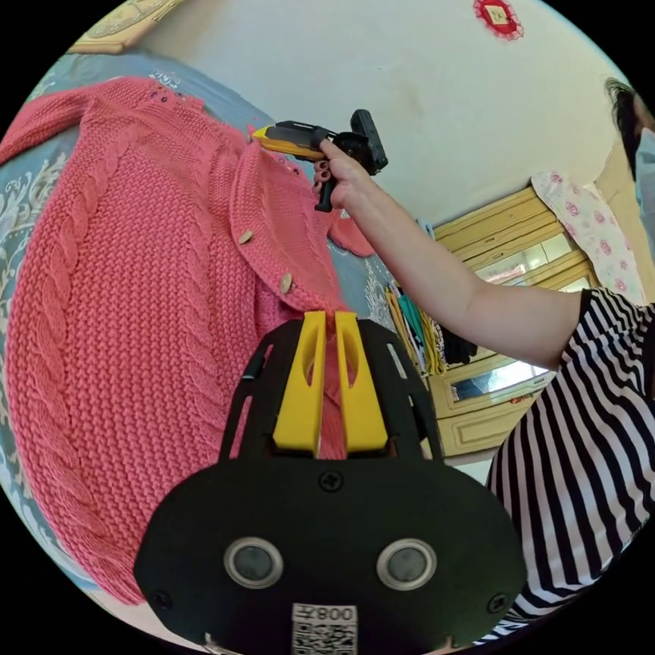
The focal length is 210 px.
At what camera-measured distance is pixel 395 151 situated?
723 mm

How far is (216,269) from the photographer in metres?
0.183

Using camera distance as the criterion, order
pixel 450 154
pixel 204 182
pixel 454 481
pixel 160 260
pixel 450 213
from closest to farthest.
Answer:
pixel 454 481, pixel 160 260, pixel 204 182, pixel 450 154, pixel 450 213

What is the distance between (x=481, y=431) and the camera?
1.242 meters

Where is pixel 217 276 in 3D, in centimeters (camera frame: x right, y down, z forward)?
(-10.5, -4.9, 18.4)

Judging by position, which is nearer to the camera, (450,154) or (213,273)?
(213,273)

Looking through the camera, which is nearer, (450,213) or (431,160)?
(431,160)

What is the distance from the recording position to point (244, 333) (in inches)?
7.85

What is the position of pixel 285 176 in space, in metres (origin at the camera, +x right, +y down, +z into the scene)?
(-0.083, -0.296, 0.351)

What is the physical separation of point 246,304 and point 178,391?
108 millimetres

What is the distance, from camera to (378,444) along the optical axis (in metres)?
0.062

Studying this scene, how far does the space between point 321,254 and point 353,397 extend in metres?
0.337

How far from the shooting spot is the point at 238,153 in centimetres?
26.7

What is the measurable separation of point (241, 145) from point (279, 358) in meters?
0.424

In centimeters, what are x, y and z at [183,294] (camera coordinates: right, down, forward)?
(-12.2, -2.7, 15.4)

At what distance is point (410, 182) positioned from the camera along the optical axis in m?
0.946

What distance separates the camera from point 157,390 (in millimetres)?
118

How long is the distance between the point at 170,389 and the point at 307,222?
13.95 inches

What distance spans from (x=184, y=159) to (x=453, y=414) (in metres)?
1.863

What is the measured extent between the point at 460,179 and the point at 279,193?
126.9cm

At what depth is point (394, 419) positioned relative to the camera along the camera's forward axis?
6.8 centimetres

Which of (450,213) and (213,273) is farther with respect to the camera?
(450,213)

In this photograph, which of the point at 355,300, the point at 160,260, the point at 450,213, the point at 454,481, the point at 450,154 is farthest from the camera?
the point at 450,213
